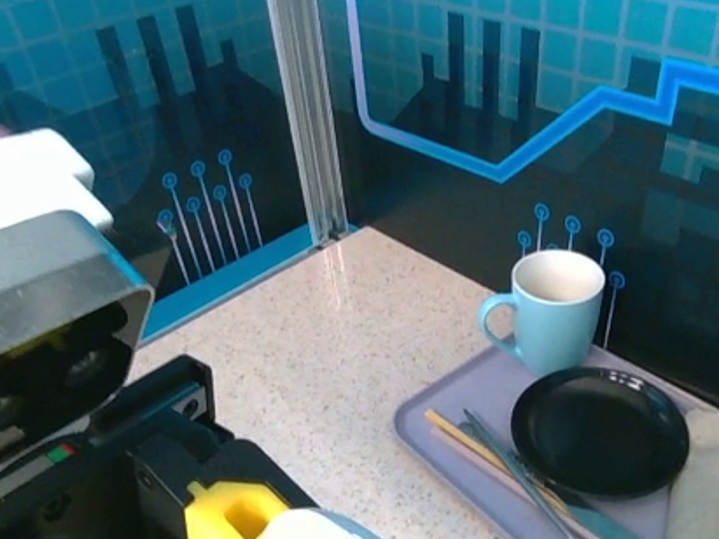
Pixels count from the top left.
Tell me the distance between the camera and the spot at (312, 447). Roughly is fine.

Looks like 62 cm.

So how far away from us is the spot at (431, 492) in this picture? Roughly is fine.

Looks like 56 cm.

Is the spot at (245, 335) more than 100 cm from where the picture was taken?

no

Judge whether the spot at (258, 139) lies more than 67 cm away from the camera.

yes

